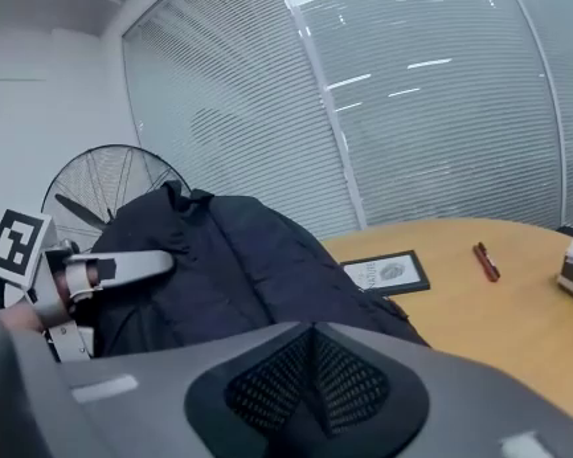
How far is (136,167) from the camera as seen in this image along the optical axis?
755 mm

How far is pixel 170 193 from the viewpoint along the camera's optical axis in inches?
9.07

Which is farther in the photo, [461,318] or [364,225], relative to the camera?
[364,225]

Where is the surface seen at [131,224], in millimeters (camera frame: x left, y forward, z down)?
(172, 197, -5)

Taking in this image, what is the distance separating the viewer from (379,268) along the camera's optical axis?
44.8 cm

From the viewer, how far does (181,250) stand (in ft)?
0.65

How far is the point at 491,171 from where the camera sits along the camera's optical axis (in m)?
0.56

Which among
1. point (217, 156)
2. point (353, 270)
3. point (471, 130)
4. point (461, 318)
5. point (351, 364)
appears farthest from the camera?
point (217, 156)

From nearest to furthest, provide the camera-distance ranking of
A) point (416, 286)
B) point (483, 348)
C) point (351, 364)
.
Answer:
point (351, 364)
point (483, 348)
point (416, 286)

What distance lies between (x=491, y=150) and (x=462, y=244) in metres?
0.55

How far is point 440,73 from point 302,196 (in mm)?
777

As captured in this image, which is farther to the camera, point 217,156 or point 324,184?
point 217,156

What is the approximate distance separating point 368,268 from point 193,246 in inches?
15.89

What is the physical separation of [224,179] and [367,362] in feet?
3.25

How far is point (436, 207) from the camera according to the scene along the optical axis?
0.69 m

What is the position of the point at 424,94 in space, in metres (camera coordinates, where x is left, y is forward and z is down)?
(-0.516, 0.570, -0.527)

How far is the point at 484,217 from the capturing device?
2.062 feet

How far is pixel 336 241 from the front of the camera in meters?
0.73

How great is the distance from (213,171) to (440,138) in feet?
3.35

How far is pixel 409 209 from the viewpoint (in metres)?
0.73

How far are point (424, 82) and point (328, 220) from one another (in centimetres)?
69.9

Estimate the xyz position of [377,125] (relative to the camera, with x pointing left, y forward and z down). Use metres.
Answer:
(-0.347, 0.671, -0.409)

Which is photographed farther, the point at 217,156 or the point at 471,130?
the point at 217,156
